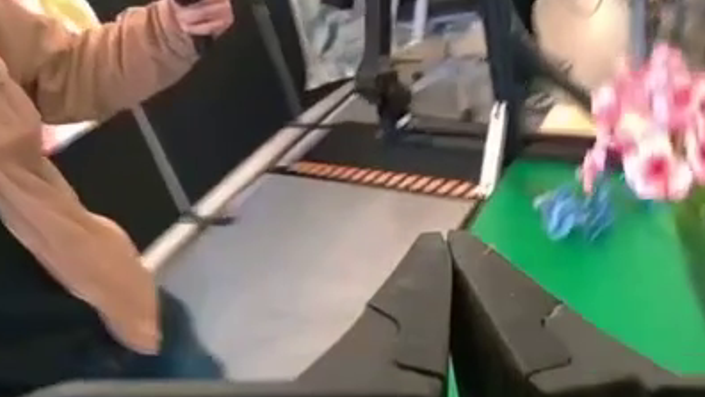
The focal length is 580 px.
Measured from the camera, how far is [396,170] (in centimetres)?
277.4

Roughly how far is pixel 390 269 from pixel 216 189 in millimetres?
1140

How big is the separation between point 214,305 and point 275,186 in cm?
82.8

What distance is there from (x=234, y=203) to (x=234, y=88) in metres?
0.576

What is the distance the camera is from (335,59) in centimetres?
355.1

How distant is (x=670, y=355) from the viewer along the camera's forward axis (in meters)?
0.622

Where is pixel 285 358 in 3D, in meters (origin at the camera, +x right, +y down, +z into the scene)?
(-0.210, 0.513, 1.913)

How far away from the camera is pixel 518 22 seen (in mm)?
824

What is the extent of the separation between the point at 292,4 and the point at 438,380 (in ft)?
10.739

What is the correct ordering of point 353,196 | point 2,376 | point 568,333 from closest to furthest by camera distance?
point 568,333
point 2,376
point 353,196

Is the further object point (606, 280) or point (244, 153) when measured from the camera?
point (244, 153)

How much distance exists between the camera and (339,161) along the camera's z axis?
2971 millimetres

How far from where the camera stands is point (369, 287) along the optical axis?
2107 millimetres

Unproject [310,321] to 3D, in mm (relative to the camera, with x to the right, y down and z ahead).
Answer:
(-139, 419, 2029)

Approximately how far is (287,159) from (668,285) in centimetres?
254.1

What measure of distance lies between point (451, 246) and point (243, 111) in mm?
2967

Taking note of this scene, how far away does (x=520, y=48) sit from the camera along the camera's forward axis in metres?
0.850

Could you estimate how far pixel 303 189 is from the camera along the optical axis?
2.819 metres

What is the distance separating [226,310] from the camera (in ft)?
7.148

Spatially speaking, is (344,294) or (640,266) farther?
(344,294)

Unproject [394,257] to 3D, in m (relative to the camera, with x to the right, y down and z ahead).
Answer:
(0.165, 0.222, 2.222)

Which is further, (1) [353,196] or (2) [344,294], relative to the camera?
(1) [353,196]

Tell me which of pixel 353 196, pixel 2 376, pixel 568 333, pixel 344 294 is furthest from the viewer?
pixel 353 196
